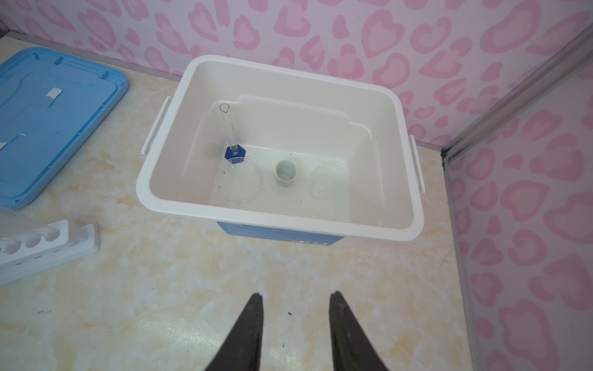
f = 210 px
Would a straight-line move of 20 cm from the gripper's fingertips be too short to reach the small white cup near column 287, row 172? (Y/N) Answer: Y.
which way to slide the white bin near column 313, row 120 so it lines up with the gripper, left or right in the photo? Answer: Left.
